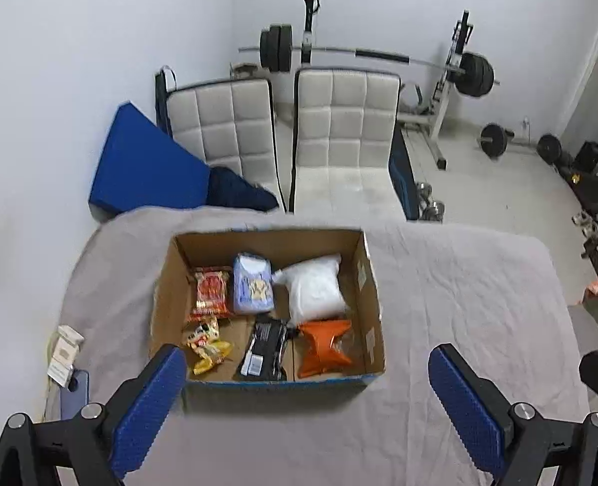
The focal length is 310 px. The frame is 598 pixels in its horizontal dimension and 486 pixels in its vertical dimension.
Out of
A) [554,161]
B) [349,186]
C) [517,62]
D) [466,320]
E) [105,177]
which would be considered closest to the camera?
[466,320]

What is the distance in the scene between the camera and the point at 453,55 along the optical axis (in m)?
1.544

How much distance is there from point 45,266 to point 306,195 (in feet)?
2.902

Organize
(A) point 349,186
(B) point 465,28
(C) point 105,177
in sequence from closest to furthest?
(C) point 105,177 → (A) point 349,186 → (B) point 465,28

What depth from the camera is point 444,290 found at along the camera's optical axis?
560mm

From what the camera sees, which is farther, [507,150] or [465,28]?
[507,150]

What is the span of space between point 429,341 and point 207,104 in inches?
37.29

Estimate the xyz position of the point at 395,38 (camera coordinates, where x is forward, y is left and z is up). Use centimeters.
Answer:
(168.5, -64.2, 140.8)

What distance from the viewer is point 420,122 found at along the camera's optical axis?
6.887 feet

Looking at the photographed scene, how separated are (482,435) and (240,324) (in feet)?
1.588

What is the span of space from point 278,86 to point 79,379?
2.106 m

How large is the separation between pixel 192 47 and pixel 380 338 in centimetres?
133.0

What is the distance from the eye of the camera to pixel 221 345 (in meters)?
0.453

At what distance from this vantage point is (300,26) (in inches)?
65.39

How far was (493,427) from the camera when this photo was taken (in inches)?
2.32

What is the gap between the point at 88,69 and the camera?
0.495 meters

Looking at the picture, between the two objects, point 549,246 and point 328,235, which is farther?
point 549,246

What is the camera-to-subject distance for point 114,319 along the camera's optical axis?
0.484 m

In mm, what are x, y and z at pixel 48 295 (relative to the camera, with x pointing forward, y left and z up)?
(453, 498, -96)

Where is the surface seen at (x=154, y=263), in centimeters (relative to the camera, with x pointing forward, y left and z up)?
(56.4, 28.9, -3.8)

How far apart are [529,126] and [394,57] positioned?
163.9 cm

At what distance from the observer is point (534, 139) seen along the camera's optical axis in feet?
7.229

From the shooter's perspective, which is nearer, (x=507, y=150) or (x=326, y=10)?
(x=326, y=10)
